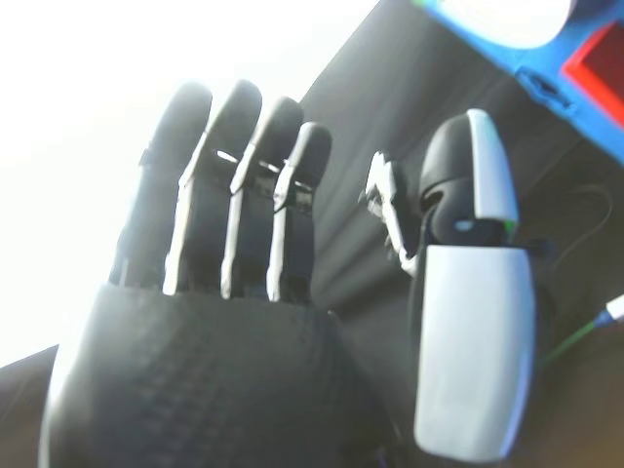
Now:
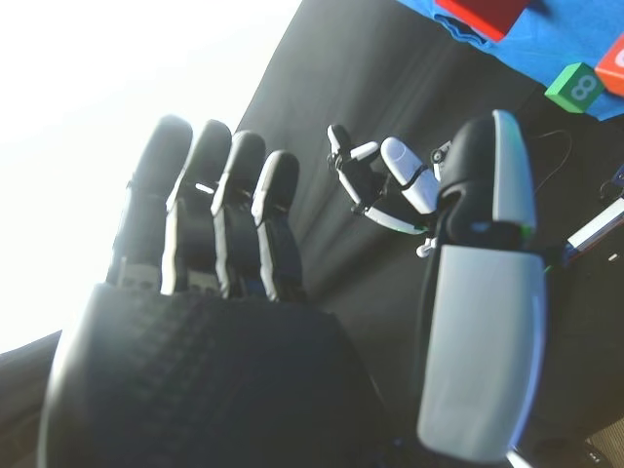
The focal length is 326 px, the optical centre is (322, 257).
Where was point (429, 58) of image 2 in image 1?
[471, 98]
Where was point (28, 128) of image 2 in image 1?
[35, 127]
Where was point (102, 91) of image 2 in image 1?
[127, 94]
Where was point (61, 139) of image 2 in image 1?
[72, 144]
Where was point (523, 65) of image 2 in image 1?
[603, 138]
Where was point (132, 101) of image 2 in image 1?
[158, 109]
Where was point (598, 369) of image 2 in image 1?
[608, 442]
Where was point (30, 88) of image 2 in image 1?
[44, 83]
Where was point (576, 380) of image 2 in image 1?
[584, 450]
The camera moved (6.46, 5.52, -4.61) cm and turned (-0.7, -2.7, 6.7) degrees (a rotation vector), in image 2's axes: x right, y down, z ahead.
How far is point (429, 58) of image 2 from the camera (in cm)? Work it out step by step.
In image 1: (471, 98)
Lens distortion: small
With the camera's turn undone = (471, 98) rotated by (0.7, 2.7, -6.7) degrees = (470, 72)
Disparity in x = 470 - 429 = 41 px
Pixels from centre = 470 - 322 = 148 px
Depth = (focal length * move right - pixels from centre * move ahead) / disparity = (326 * 6.46 - 148 * (-4.61)) / 41 = (2105.96 - (-682.28)) / 41 = 2788.24 / 41 = 68.0 cm
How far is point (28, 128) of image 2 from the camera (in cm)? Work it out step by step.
In image 1: (35, 127)
Lens distortion: too large to triangulate
Depth by eye ≈ 38.9 cm
